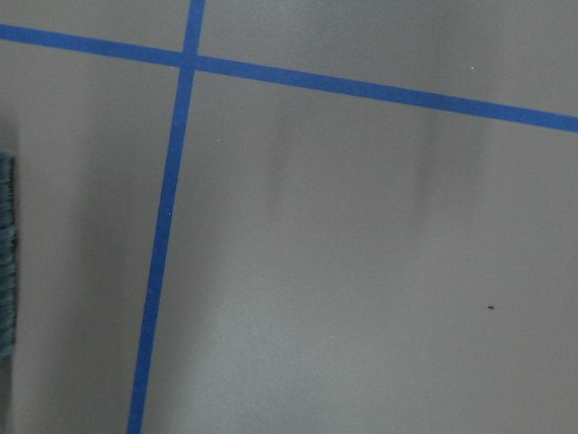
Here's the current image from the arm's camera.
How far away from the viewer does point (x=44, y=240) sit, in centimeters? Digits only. 28.9
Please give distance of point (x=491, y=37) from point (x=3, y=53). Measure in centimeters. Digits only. 32.9
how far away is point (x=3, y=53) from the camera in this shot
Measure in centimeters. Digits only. 28.1
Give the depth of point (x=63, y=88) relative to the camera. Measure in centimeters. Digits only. 28.2
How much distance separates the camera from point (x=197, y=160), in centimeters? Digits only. 28.5
